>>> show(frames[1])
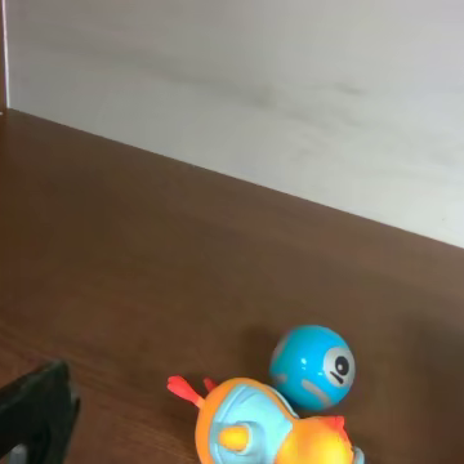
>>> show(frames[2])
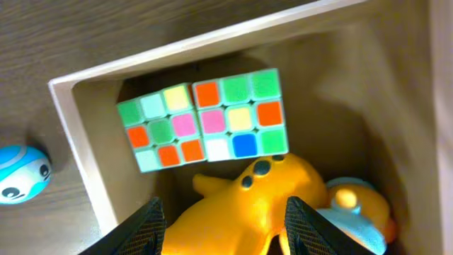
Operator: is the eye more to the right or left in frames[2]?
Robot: left
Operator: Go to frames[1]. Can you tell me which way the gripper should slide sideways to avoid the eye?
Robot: left
